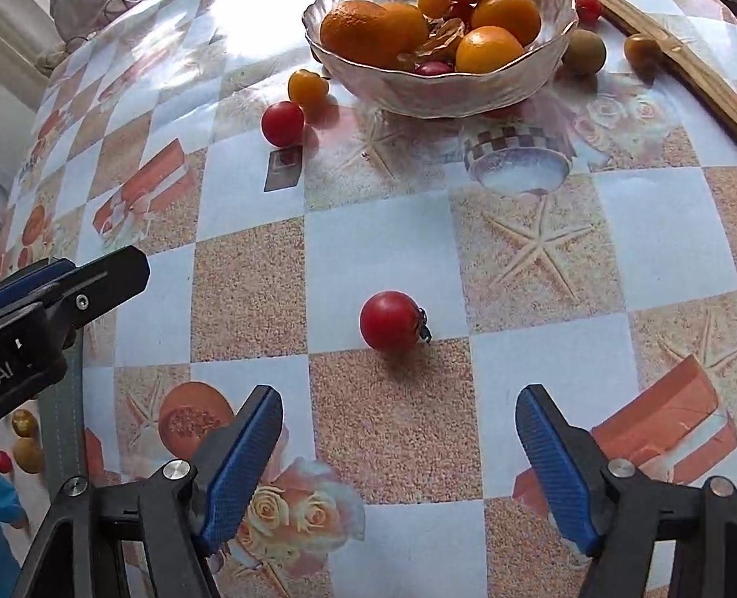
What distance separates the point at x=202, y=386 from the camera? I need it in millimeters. 170
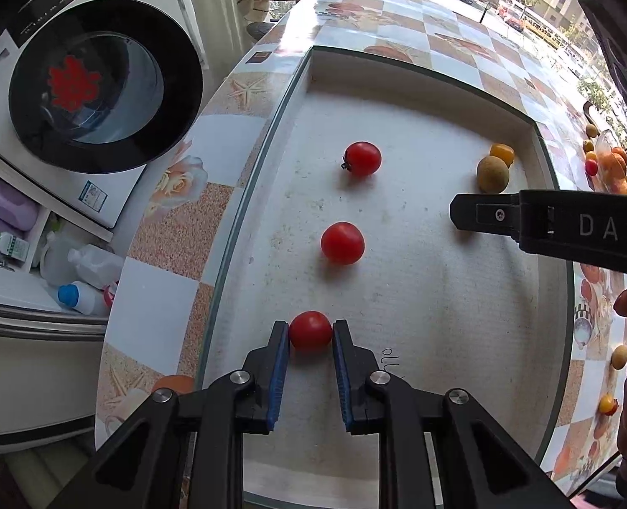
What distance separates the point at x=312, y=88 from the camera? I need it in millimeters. 180
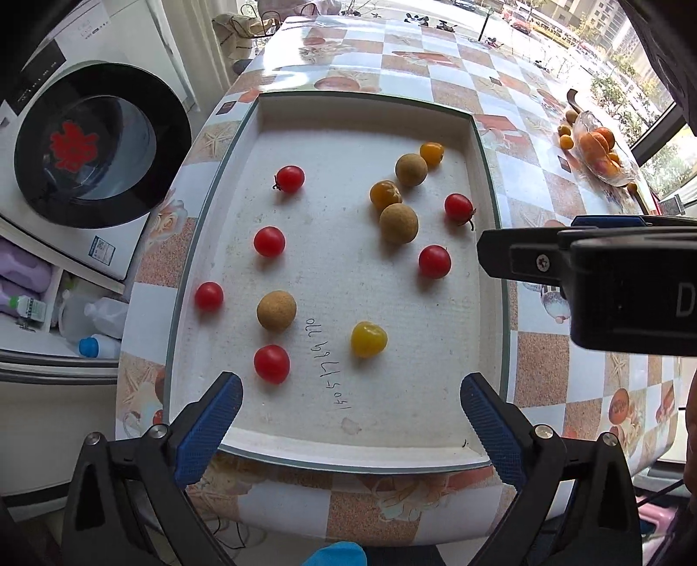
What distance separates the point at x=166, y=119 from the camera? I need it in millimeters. 348
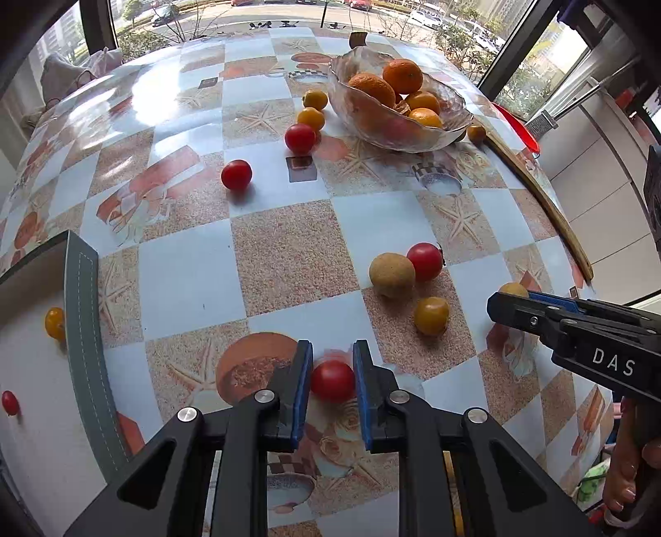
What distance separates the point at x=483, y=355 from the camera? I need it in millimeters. 148
